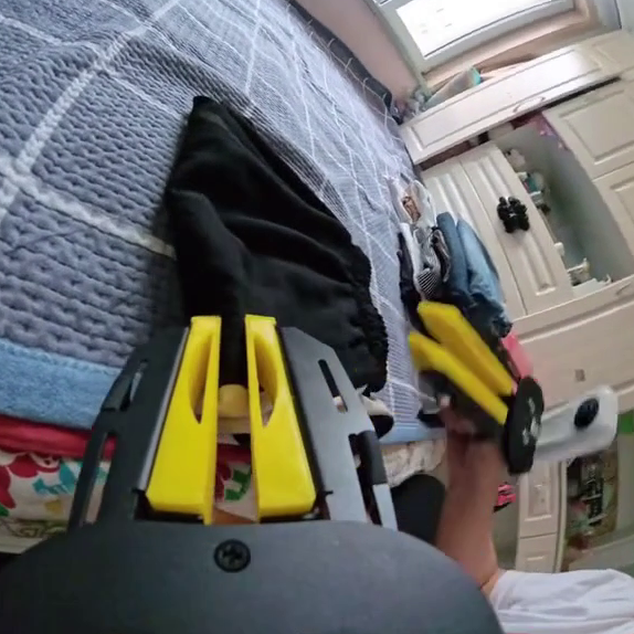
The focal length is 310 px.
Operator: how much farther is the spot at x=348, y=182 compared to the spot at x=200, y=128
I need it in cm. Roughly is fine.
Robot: 53 cm.
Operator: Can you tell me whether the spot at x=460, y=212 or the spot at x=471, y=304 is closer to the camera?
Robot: The spot at x=471, y=304.
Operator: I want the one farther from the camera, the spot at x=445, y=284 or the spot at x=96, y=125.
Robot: The spot at x=445, y=284.
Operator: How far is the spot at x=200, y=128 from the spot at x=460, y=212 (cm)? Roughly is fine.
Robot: 183 cm.
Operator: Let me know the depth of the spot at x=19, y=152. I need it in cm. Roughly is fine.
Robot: 12 cm.
